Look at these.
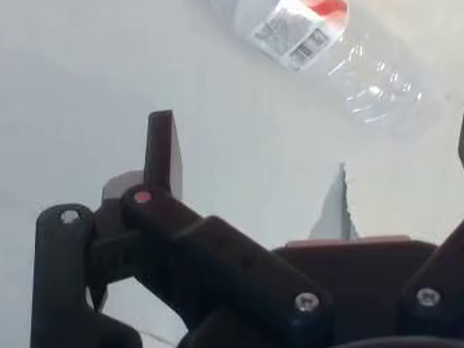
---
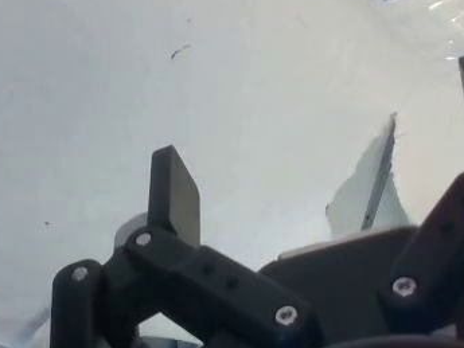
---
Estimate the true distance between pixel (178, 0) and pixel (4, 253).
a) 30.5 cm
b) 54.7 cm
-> a) 30.5 cm
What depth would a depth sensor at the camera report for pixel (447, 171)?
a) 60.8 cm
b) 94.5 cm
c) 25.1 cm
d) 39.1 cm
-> a) 60.8 cm
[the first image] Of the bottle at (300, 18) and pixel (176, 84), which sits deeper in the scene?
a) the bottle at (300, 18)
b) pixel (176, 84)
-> b) pixel (176, 84)
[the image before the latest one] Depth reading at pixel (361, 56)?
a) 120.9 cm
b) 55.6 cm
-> b) 55.6 cm
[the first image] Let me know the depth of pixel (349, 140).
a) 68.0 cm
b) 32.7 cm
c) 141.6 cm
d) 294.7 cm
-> a) 68.0 cm
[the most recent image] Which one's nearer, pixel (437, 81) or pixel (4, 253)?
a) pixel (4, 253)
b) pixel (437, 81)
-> b) pixel (437, 81)
